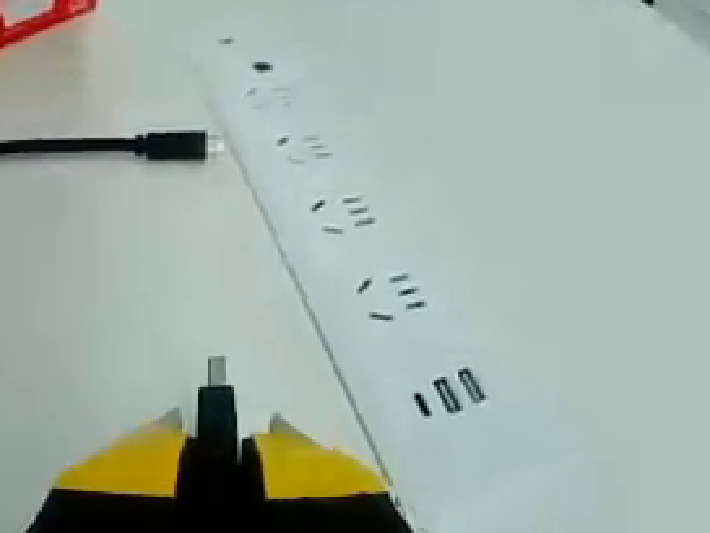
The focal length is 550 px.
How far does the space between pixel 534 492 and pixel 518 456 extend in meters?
0.014

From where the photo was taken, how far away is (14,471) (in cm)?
12.8

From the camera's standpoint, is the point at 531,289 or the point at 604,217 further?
the point at 604,217

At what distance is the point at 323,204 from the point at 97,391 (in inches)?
4.65

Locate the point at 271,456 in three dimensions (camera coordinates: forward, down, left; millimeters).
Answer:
(97, 35, 14)

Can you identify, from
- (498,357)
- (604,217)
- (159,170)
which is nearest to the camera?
(498,357)

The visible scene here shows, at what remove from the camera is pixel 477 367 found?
0.192 metres

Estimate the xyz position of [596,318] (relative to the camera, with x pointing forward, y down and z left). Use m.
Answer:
(0.221, 0.026, -0.105)

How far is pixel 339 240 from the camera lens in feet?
0.709

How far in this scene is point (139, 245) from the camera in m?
0.191

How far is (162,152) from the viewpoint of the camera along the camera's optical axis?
22.1 centimetres

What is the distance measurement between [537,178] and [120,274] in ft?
0.676

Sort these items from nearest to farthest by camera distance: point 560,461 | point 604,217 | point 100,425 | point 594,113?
point 100,425 < point 560,461 < point 604,217 < point 594,113

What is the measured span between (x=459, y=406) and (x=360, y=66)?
0.211 m

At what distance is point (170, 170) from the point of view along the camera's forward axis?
0.722 feet

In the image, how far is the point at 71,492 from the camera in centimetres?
7.6

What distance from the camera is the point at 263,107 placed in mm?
261

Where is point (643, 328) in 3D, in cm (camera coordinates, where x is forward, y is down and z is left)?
(22.3, 3.3, -13.1)

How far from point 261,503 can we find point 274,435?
2.4cm

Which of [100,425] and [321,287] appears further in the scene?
[321,287]

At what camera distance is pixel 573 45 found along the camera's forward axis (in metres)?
0.421

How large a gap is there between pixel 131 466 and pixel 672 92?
497 millimetres

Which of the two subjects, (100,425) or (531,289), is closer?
(100,425)
